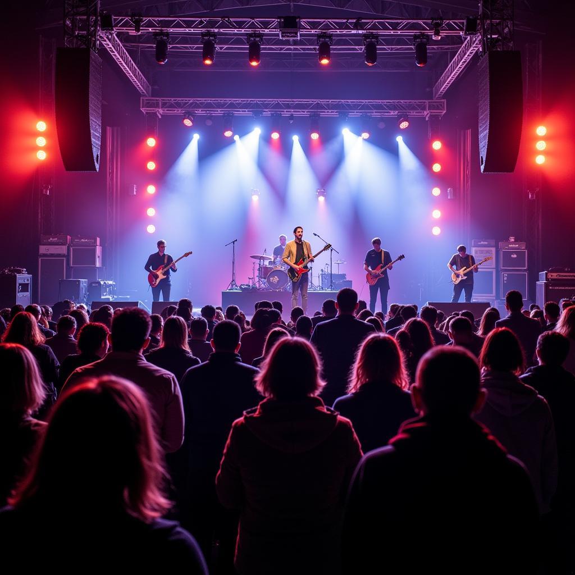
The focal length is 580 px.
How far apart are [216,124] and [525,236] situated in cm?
1066

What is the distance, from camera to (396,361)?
2918 millimetres

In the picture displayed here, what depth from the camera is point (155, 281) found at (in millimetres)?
13352

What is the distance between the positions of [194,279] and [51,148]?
290 inches

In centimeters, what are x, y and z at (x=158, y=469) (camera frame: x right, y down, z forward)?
(-28, 40, 126)

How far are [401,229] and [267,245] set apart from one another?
15.2 feet

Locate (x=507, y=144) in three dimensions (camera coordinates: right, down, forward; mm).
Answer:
(3517, -2289, 9250)

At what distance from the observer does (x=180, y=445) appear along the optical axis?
3.02 meters

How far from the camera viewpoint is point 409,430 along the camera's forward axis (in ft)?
5.09

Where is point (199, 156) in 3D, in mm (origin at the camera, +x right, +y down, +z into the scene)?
(-3018, -4455, 19781)

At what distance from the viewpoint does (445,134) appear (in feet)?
61.4

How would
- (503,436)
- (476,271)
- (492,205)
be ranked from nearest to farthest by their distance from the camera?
(503,436) < (476,271) < (492,205)

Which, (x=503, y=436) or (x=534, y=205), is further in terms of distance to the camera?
(x=534, y=205)

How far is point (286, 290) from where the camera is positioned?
15.4m

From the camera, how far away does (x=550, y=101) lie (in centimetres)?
1356

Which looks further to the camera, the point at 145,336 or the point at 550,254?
the point at 550,254

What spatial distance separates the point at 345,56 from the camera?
18281 mm

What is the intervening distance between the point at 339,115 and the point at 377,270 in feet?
23.3

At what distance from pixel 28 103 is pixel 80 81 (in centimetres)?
485

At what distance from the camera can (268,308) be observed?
673cm

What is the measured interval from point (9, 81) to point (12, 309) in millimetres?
8010

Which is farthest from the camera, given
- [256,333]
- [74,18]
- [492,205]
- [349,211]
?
[349,211]

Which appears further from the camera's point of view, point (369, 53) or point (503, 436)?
point (369, 53)
